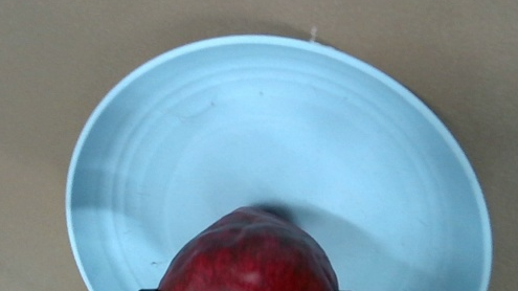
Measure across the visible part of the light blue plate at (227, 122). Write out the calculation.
Real size ≈ 18.4 cm
Edge pixels: (71, 162), (488, 219)
Size in pixels = sqrt((488 - 71)^2 + (219 - 162)^2) = 421 px
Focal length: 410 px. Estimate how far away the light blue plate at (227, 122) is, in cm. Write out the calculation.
Depth = focal length * real size / size in pixels = 410 * 18.4 / 421 = 17.9 cm
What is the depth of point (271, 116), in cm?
18.2
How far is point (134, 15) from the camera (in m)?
0.19
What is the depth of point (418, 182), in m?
0.17
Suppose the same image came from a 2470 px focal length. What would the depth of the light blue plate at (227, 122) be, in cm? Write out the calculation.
Depth = focal length * real size / size in pixels = 2470 * 18.4 / 421 = 108.0 cm
